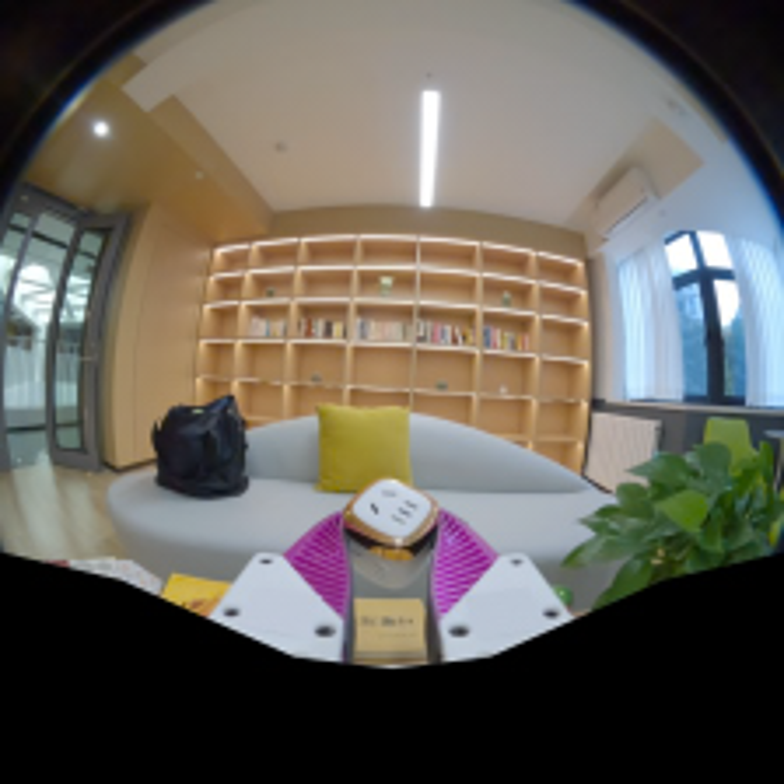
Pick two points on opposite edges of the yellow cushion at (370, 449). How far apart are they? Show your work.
True size ≈ 35.8 cm
Endpoints: (320, 449), (407, 449)
Size in the image = 407 − 320 = 87 px
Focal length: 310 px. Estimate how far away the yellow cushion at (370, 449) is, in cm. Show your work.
Depth = focal length × true size ÷ size in the image = 310 × 35.8 ÷ 87 = 127.6 cm
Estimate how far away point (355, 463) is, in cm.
118.0
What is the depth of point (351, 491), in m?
1.146
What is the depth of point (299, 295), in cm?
259.5
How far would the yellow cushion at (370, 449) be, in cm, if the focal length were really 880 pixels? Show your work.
Depth = focal length × true size ÷ size in the image = 880 × 35.8 ÷ 87 = 362.1 cm
